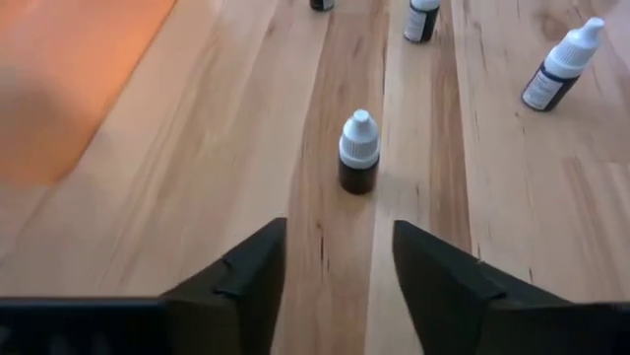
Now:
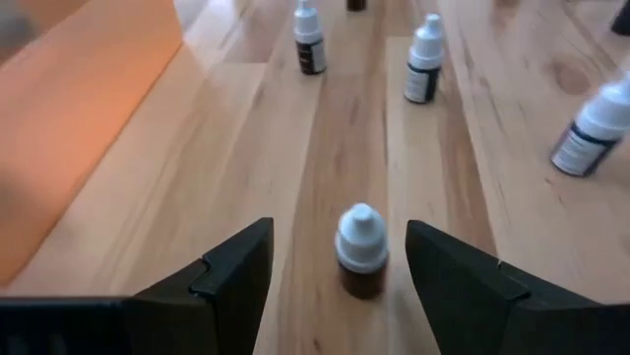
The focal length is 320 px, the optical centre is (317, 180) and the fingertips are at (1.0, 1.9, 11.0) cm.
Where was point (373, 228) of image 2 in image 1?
[370, 129]
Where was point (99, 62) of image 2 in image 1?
out of view
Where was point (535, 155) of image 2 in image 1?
[510, 92]
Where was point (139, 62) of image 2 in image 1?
out of view
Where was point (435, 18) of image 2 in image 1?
out of view
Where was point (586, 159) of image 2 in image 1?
[548, 95]
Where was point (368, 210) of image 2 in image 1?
[366, 115]
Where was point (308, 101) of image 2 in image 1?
[316, 37]
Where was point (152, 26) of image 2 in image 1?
out of view
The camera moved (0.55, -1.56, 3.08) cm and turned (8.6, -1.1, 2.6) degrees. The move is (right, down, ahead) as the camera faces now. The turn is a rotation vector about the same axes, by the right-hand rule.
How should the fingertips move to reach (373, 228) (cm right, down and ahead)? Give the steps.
Match in image 1: (370, 129)
Lens distortion: small
With the camera's turn undone = (370, 129) rotated by (-8.6, 1.1, -2.6) degrees = (374, 175)
Disparity in y = 175 − 228 = -53 px
Pixels from centre = 175 − 180 = -5 px
Depth = (focal length × move down − pixels from centre × move ahead) / disparity = (320 × (-1.56) − (-5) × 3.08) / (-53) = (-499.2 − (-15.4)) / (-53) = -483.8 / (-53) = 9.1 cm
Right of the camera = (x − centre x) × depth / focal length = (373 − 317) × 9.1 / 320 = 1.6 cm
Down from the camera = (y − centre y) × depth / focal length = (228 − 180) × 9.1 / 320 = 1.4 cm
From the fingertips = (right, down, depth) − fingertips = (1.6, 1.4, 9.1) − (1.0, 1.9, 11.0) = (0.6, -0.5, -1.9) cm
Would closing now pinch that exact spot? maybe
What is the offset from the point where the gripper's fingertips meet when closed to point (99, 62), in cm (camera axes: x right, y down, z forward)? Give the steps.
Match in image 1: out of view, so can't triangulate
Depth ≈ 19.6 cm
Right of the camera ≈ -13.5 cm
Down from the camera ≈ -7.3 cm
From the fingertips = (right, down, depth) − fingertips = (-13.5, -7.3, 19.6) − (1.0, 1.9, 11.0) = (-14.5, -9.2, 8.6) cm
Would closing now pinch that exact spot? no
